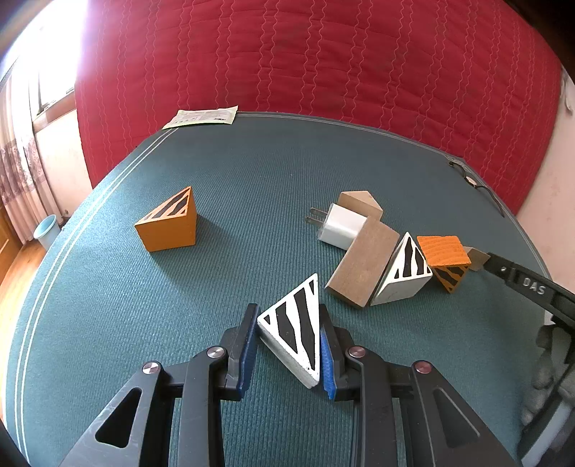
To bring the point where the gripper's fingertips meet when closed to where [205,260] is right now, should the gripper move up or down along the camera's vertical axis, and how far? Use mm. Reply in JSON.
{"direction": "up", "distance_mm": 28}

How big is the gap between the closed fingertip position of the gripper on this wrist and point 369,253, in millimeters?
63

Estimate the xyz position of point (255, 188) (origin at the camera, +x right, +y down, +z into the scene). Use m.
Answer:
(-0.033, -0.064, 0.216)

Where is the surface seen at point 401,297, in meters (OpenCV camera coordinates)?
(0.083, 0.034, 0.143)

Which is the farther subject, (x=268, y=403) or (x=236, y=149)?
(x=236, y=149)

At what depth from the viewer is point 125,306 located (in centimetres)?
11.8

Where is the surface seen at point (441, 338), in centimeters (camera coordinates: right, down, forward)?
(11.3, 6.4, 12.4)

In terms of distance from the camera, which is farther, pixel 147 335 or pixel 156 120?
pixel 156 120

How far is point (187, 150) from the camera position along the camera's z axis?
0.27 meters

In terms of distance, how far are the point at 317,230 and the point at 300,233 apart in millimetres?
16

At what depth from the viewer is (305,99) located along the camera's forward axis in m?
0.42

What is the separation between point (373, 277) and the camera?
131 millimetres

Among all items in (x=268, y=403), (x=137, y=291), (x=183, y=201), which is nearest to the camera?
(x=268, y=403)

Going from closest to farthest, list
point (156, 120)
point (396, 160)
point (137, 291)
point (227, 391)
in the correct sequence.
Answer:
point (227, 391) → point (137, 291) → point (396, 160) → point (156, 120)

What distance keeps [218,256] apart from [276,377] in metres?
0.09

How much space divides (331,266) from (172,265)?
117 millimetres

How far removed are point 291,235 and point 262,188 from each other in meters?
0.07

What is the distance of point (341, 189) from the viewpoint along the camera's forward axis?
23.1cm

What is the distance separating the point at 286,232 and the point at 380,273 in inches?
3.19

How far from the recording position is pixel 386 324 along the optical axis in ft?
0.43

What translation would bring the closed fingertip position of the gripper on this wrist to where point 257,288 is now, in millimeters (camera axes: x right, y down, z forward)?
(-19, -11, 11)

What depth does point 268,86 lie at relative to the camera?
0.40 metres

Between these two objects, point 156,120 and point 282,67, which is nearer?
point 282,67

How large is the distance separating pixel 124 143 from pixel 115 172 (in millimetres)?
384

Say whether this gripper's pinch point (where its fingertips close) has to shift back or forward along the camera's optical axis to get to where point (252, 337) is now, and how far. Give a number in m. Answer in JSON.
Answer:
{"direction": "back", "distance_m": 0.041}

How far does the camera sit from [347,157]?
297 millimetres

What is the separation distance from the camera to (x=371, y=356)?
7.3 cm
